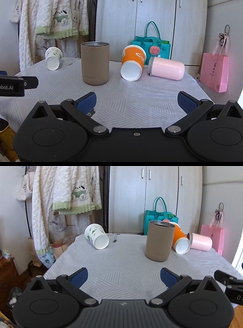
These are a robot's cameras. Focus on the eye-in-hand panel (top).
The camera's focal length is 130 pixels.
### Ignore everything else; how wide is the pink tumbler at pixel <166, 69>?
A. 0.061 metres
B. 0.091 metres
A. 0.061 metres

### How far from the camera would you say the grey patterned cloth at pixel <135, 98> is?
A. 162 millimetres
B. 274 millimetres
B. 274 millimetres

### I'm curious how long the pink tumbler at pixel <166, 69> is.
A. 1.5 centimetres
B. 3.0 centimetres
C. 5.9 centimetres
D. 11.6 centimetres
D. 11.6 centimetres

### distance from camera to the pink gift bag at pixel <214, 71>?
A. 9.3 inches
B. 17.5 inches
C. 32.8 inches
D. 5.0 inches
C. 32.8 inches

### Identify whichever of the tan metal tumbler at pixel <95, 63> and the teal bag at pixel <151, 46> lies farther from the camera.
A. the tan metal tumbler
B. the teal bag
B. the teal bag

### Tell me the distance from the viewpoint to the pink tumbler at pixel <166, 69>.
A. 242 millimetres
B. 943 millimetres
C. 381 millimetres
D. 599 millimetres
C. 381 millimetres

